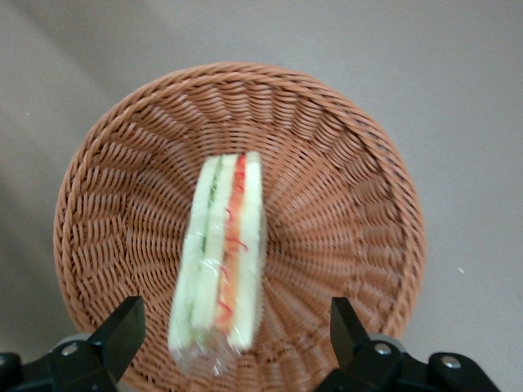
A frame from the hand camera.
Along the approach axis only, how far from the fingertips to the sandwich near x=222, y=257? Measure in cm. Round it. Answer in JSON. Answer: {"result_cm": 4}
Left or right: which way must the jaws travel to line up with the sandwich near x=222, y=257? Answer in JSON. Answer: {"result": "left"}
